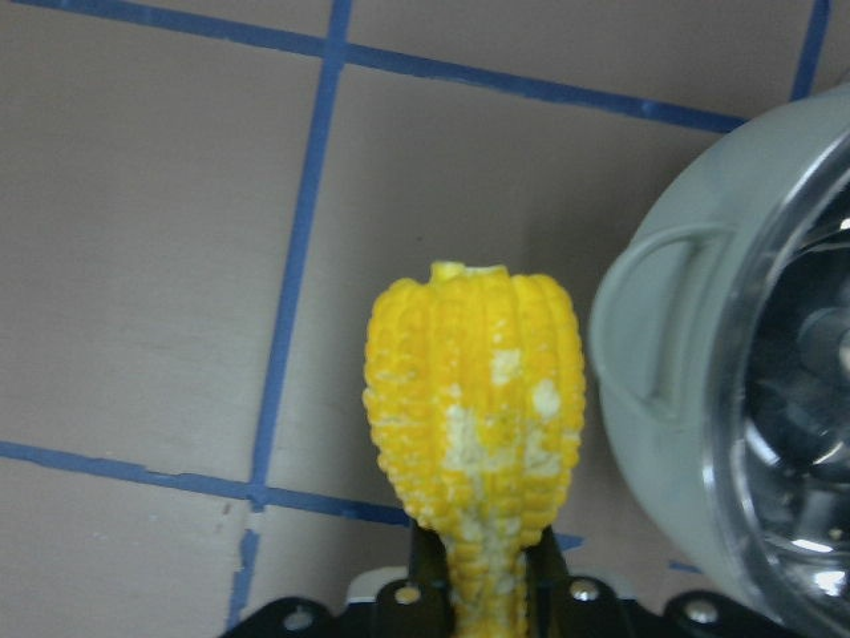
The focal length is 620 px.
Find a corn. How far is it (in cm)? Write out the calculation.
Location: (473, 398)
Opposite edges: (379, 449), (577, 449)
Span in the image = 577 - 379 = 198 px
Actual span ~ 4.4 cm
Depth = focal length * actual span / span in the image = 620 * 4.4 / 198 = 13.8 cm
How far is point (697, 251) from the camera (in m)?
0.216
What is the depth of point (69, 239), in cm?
32.6
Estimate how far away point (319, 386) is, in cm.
33.6
